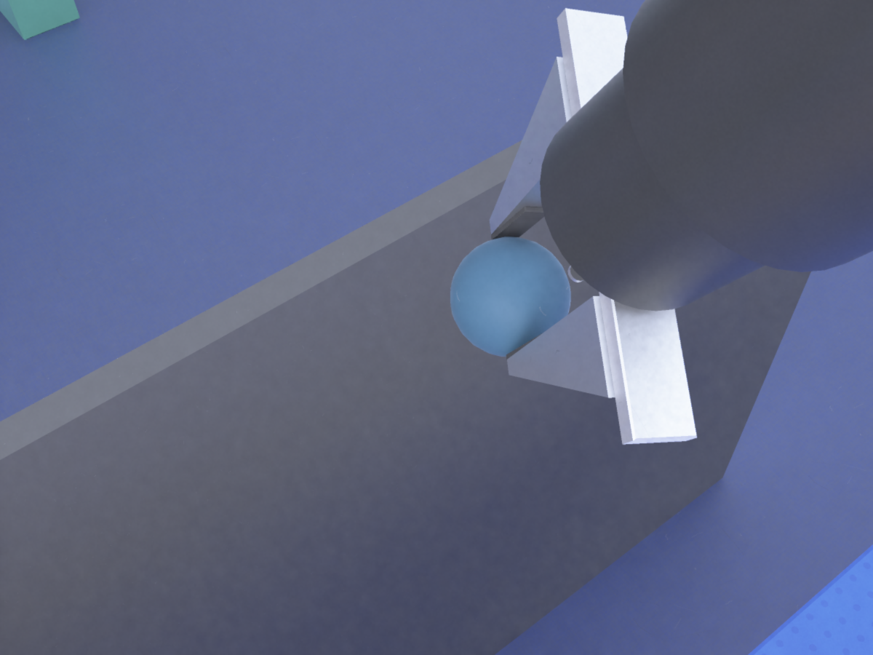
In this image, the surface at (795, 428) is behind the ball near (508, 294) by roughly 3.5 feet.
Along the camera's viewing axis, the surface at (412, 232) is 1.8 feet out.
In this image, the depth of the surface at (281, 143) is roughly 5.8 feet.
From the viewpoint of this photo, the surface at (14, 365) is 4.8 feet away.
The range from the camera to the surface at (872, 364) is 4.8 feet.
